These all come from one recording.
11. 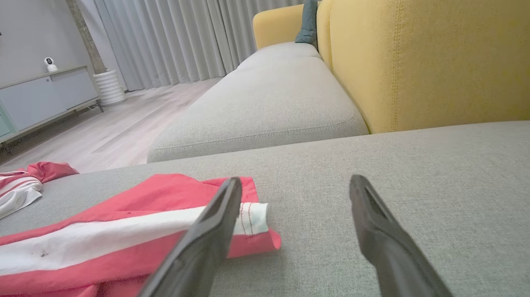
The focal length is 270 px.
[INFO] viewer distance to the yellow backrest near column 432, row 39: 45.1 cm.
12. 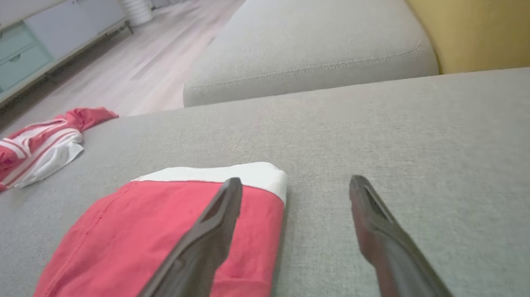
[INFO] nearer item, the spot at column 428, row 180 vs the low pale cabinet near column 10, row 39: The spot at column 428, row 180.
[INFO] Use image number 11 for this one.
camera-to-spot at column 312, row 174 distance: 32.2 cm.
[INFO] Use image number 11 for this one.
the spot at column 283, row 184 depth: 31.6 cm.
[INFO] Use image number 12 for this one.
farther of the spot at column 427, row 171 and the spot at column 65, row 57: The spot at column 65, row 57.
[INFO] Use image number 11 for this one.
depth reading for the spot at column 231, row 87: 105.2 cm.
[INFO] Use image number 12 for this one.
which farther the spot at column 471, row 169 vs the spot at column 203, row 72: The spot at column 203, row 72.
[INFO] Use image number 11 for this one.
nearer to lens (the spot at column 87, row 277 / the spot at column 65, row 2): The spot at column 87, row 277.
